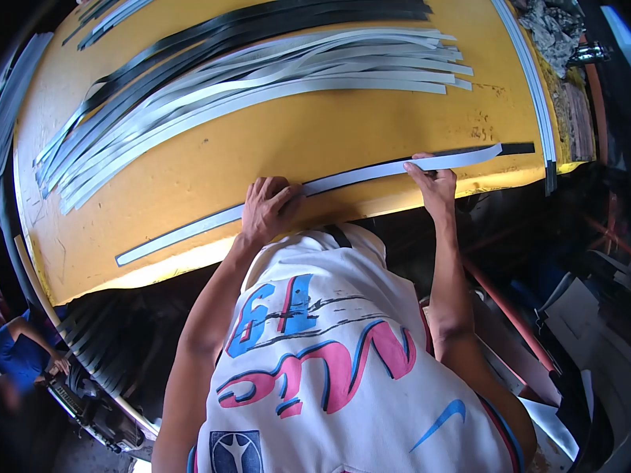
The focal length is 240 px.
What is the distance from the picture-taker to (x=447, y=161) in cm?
36.7

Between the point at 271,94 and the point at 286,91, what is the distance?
0.030 meters

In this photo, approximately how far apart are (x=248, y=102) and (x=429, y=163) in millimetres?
360

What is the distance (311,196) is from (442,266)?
28.1 centimetres

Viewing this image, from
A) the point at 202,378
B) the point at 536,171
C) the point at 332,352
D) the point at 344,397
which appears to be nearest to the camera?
the point at 344,397

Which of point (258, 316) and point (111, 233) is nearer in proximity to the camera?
point (258, 316)

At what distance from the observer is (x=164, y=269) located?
0.523 meters

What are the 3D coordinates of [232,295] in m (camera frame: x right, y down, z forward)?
(-0.146, 0.101, 0.397)

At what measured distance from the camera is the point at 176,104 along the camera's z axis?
38.3 centimetres

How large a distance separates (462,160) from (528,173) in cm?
35.3

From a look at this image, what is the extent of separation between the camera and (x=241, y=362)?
0.792 feet

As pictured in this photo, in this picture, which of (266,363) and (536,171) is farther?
(536,171)

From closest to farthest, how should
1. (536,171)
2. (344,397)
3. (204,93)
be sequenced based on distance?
(344,397) < (204,93) < (536,171)

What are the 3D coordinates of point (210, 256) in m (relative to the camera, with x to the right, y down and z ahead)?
(-0.250, 0.044, 0.538)

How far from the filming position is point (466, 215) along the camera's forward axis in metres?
1.292

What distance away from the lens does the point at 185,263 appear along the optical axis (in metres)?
0.525

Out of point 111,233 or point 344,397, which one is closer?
point 344,397

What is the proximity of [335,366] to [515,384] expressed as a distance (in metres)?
1.457

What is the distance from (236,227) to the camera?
0.481m

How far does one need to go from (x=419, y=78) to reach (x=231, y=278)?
0.546m

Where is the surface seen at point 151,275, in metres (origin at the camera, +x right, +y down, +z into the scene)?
(-0.431, 0.094, 0.523)

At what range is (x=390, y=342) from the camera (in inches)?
8.46

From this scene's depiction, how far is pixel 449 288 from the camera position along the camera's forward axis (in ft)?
1.225
